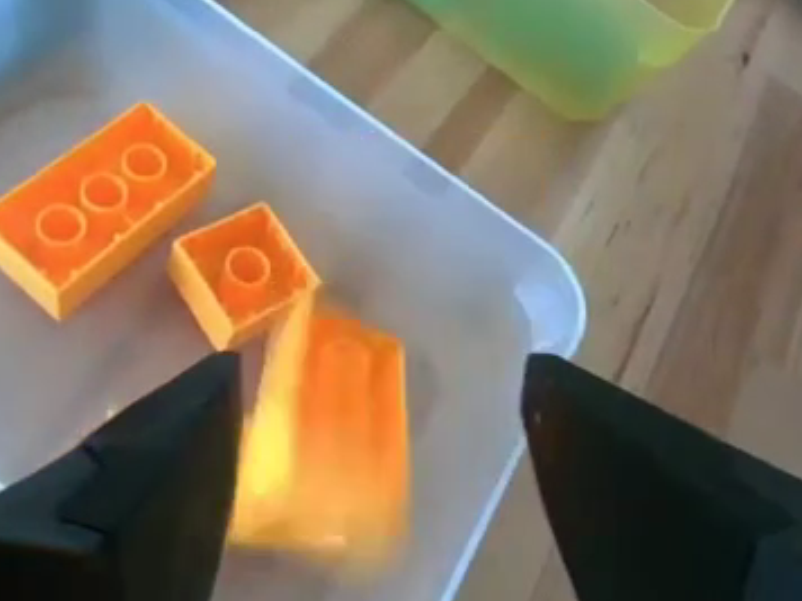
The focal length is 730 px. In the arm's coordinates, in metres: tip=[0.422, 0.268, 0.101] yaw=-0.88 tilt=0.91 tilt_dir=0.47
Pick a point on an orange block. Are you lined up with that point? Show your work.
Orange block: pixel (77, 221)
Where the gripper would land if lowered straight down: (288, 503)
Gap right in the picture ≈ -0.060 m
Gap up in the picture ≈ 0.075 m
Picture right, in the arm's axes = (cos(yaw), sin(yaw)) = (cos(-0.88), sin(-0.88)) = (0.637, -0.771)
Picture up, in the arm's axes = (-sin(yaw), cos(yaw)) = (0.771, 0.637)
Move = gap right × picture right + gap up × picture up = -0.060 × (0.637, -0.771) + 0.075 × (0.771, 0.637) = (0.020, 0.094) m
Goal = tip + move = (0.422, 0.268) + (0.020, 0.094) = (0.442, 0.362) m
Distance to move = √(0.020² + 0.094²) = 0.096 m
Lined up (within 0.02 m)? 0.096 ≥ 0.02, so no
